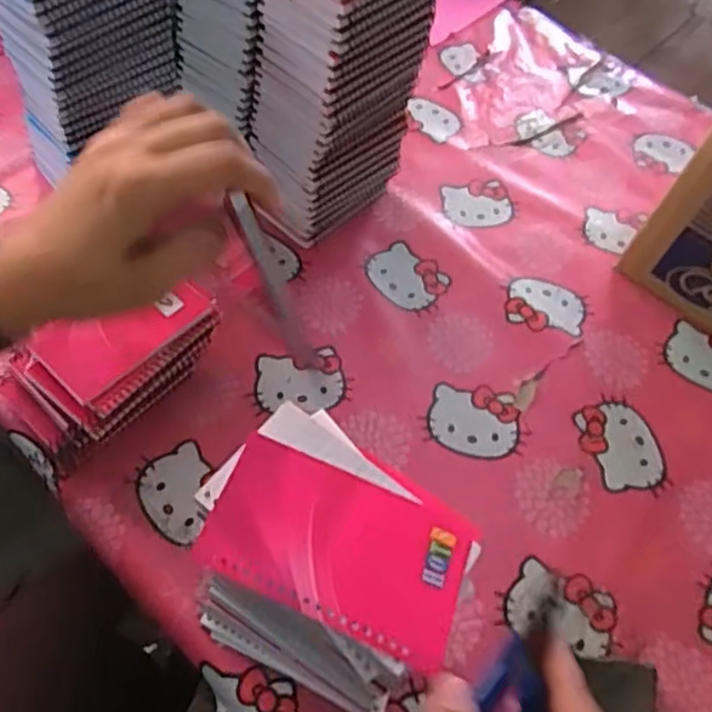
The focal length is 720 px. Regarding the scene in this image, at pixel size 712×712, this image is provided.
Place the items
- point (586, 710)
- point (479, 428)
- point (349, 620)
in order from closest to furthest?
point (586, 710) < point (349, 620) < point (479, 428)

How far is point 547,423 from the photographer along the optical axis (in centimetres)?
68.0

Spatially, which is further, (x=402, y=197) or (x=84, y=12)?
(x=402, y=197)

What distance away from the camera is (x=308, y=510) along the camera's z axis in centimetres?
38.9

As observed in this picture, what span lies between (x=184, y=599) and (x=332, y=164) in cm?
39.7

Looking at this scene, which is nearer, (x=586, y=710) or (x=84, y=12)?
(x=586, y=710)

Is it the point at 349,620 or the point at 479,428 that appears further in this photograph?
the point at 479,428

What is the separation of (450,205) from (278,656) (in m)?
0.50

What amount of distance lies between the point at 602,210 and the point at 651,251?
0.11 meters

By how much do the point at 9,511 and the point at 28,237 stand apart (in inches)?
40.38

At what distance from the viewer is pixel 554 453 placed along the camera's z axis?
666mm

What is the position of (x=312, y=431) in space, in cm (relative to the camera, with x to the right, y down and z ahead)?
(-2.7, 4.2, 41.7)

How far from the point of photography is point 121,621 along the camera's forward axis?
1.887ft

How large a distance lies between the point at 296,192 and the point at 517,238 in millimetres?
255

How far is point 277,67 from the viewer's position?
1.980 feet

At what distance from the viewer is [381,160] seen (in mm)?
731

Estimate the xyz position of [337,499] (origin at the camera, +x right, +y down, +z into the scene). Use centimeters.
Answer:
(-1.2, 7.6, 39.6)

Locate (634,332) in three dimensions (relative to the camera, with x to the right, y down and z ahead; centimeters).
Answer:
(26.9, -2.6, 75.6)

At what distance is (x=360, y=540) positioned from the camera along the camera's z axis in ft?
1.27

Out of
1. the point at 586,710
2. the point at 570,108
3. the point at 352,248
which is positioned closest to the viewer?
the point at 586,710

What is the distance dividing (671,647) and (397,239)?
42.9 cm

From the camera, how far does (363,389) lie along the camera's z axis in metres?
0.66

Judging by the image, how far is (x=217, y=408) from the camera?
0.63m
